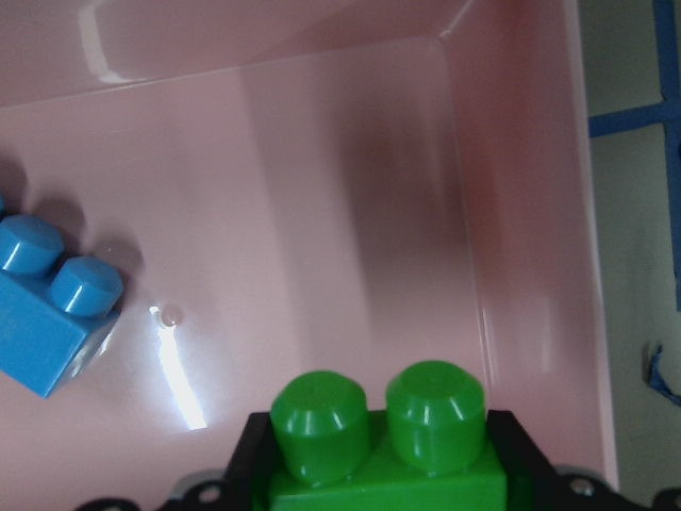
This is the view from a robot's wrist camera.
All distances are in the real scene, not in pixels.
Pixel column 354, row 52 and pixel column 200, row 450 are 21.5 centimeters apart.
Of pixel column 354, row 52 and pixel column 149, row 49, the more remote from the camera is pixel column 354, row 52.
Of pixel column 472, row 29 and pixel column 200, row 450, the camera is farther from pixel column 200, row 450.
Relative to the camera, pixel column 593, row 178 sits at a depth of 24.9 centimeters.
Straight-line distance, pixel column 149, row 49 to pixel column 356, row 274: 13.3 centimeters.
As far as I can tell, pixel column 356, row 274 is 24.7 centimeters from the camera.
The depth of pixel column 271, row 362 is 25.3 centimeters.
